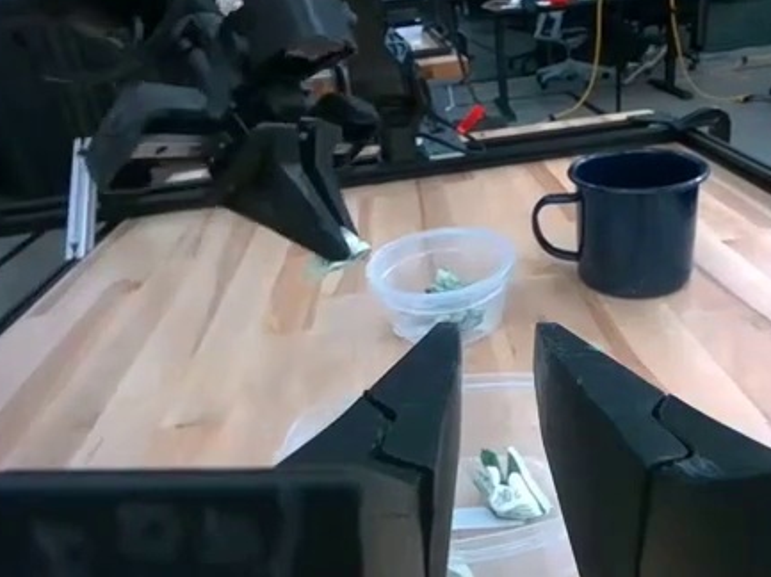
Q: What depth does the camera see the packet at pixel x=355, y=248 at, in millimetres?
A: 313
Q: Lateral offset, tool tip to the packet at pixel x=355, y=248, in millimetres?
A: 65 to the left
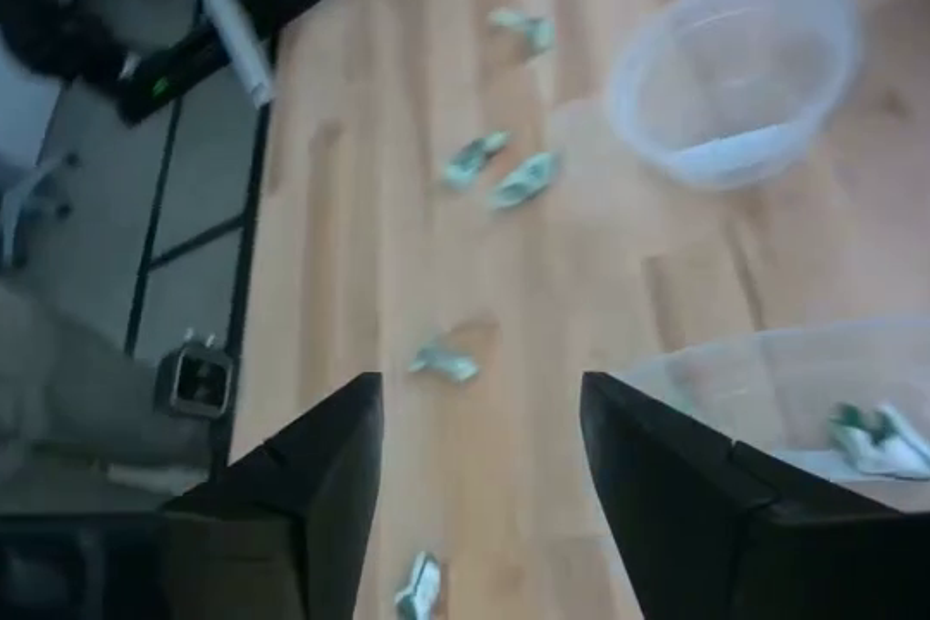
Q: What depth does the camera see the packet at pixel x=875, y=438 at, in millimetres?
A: 209
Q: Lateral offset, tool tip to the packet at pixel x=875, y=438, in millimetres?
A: 153 to the right
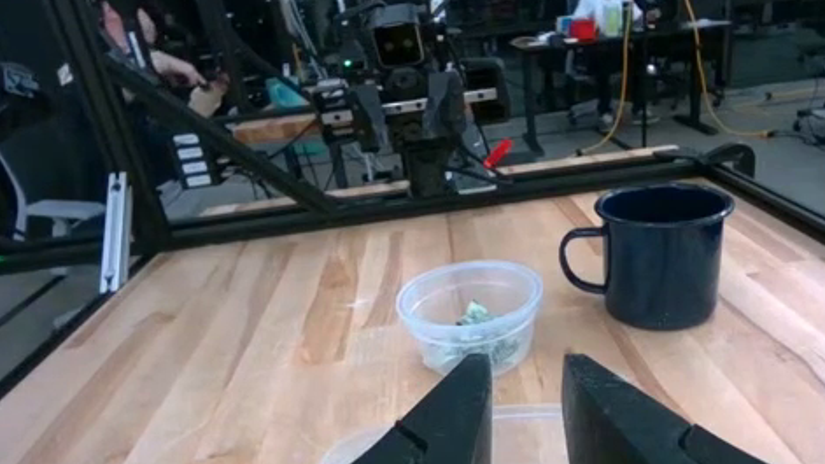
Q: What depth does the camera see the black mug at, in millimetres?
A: 409
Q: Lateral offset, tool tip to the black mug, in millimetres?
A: 111 to the right
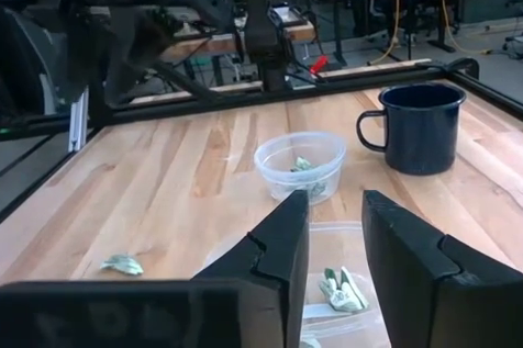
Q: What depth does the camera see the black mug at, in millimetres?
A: 408
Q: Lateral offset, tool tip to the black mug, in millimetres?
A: 110 to the right
